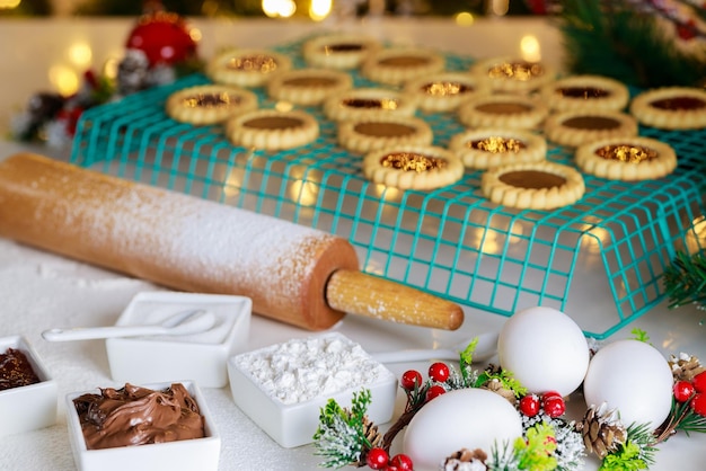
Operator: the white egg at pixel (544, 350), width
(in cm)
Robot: 4.2 centimetres or so.
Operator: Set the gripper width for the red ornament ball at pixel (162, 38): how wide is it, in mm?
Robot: Around 54 millimetres, I'd say.
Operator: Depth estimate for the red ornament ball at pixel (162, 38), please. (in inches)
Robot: The camera is 47.8 inches from the red ornament ball at pixel (162, 38).
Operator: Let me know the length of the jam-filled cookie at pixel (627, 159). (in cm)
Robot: around 6.5 centimetres
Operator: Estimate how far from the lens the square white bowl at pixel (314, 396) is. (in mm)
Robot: The depth is 788 millimetres.
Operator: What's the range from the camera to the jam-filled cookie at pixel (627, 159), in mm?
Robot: I'd say 989 millimetres.
